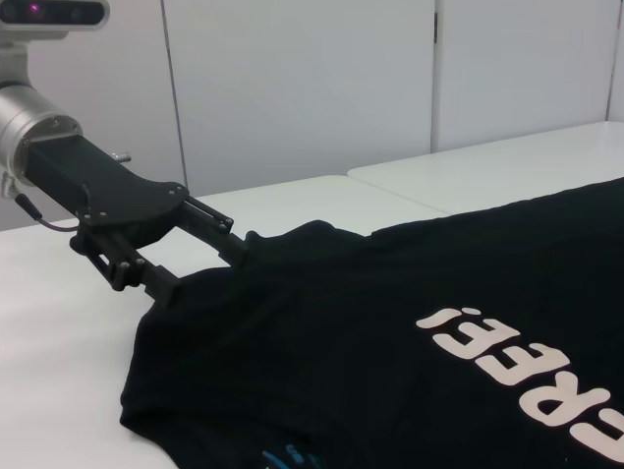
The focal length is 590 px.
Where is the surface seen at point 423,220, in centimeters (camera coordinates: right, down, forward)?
(12.1, -1.5, 64.5)

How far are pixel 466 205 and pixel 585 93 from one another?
54.9cm

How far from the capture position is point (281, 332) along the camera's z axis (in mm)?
433

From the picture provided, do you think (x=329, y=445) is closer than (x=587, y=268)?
Yes

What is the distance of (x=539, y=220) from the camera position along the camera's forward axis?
0.633 meters

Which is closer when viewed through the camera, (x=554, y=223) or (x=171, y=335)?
(x=171, y=335)

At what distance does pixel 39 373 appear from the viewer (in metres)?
0.413

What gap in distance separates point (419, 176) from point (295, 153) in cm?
18.3

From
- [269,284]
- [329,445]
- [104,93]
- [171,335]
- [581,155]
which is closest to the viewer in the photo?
[329,445]

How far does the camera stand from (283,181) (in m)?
0.879

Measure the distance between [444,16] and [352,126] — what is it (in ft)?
0.716

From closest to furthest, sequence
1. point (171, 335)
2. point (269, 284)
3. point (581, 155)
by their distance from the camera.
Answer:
point (171, 335) < point (269, 284) < point (581, 155)

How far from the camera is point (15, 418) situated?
0.366m

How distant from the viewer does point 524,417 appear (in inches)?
13.07

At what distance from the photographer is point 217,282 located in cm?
51.4

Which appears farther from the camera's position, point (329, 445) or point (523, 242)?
point (523, 242)

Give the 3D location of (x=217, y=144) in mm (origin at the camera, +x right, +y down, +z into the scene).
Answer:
(-129, -124, 816)

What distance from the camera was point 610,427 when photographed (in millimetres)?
319

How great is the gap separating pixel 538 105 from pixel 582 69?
108mm

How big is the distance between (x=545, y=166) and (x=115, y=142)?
591mm

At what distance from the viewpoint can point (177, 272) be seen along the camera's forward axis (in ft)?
1.855

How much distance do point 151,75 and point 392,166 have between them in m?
0.370

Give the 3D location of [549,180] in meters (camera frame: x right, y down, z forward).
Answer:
(0.314, -0.071, 0.789)
